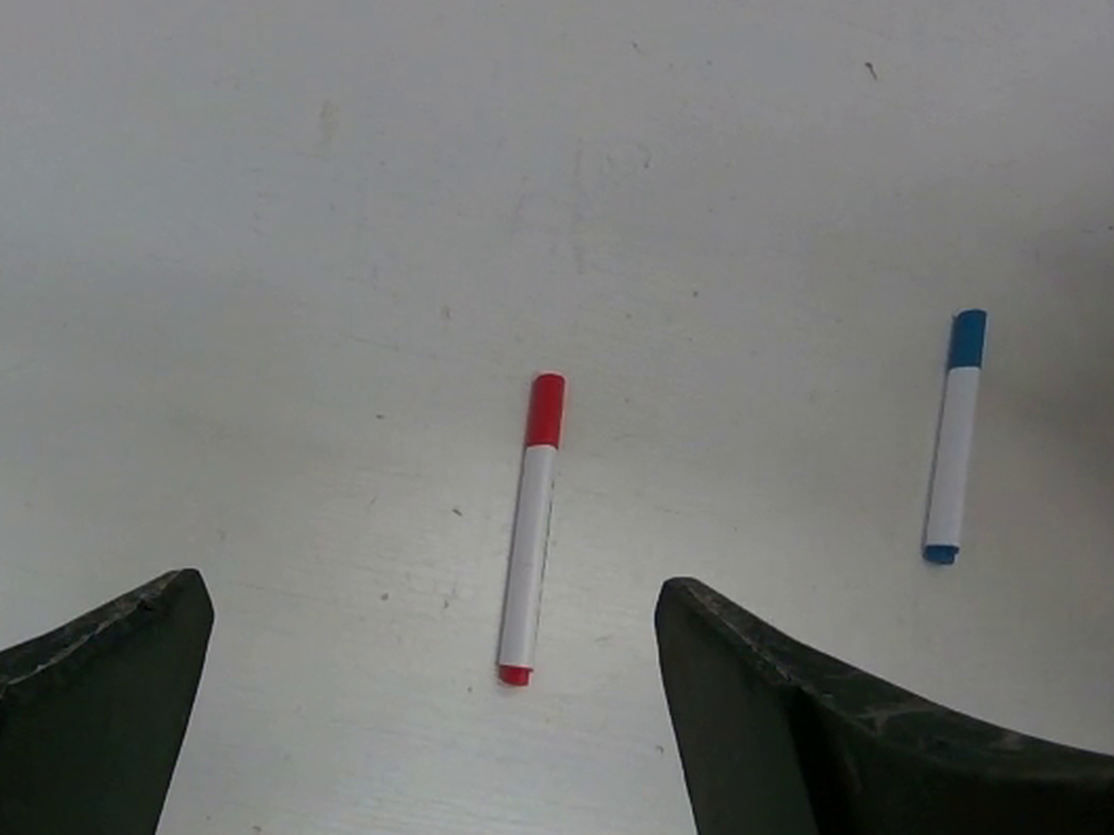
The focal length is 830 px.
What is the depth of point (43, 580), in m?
0.286
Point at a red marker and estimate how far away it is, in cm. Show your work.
Position in the image: (550, 387)
Endpoints: (512, 685), (550, 375)
Size in pixels = √((550 − 512)² + (685 − 375)²) = 312 px
Physical size ≈ 12.3 cm
Depth = focal length × physical size ÷ size in pixels = 830 × 12.3 ÷ 312 = 32.7 cm
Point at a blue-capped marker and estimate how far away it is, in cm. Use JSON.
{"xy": [970, 324], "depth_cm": 38.2}
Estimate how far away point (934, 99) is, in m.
0.409
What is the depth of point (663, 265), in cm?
36.0
